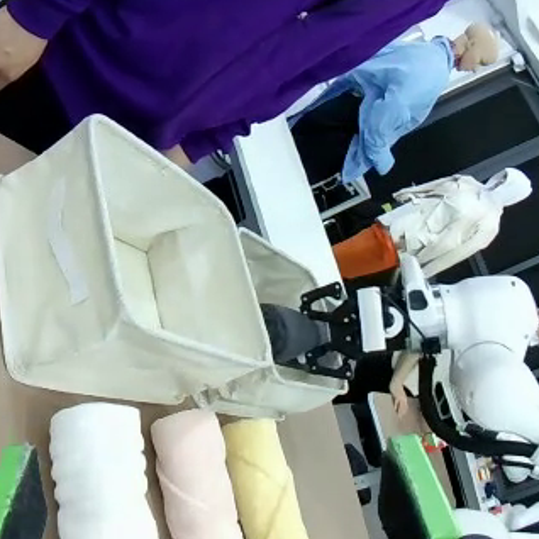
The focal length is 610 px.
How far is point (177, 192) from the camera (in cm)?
70.0
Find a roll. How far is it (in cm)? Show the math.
Pixel: (195, 483)
Edge pixels: (167, 521), (235, 505)
Size in pixels = √((235 − 167)² + (521 − 505)²) = 70 px
Actual size ≈ 7.2 cm
Distance from the camera = focal length × actual size ÷ size in pixels = 610 × 7.2 ÷ 70 = 62.7 cm
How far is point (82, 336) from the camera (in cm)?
49.8
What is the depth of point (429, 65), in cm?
199.0
